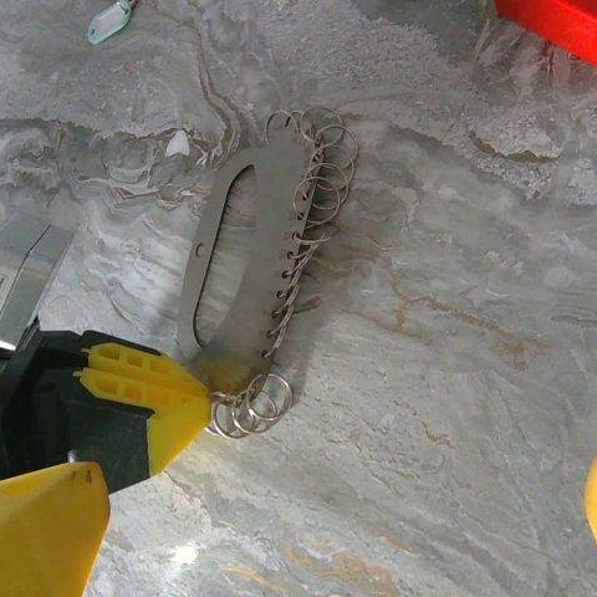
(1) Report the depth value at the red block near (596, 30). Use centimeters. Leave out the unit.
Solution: 17.6
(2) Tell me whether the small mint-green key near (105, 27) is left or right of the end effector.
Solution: left
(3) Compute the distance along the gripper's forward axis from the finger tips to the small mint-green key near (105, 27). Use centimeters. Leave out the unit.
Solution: 35.4
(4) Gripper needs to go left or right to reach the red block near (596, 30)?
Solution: right
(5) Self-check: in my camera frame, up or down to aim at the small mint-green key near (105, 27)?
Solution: up
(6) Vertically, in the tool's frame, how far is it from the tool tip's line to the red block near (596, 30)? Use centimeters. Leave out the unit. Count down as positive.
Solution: -8.6
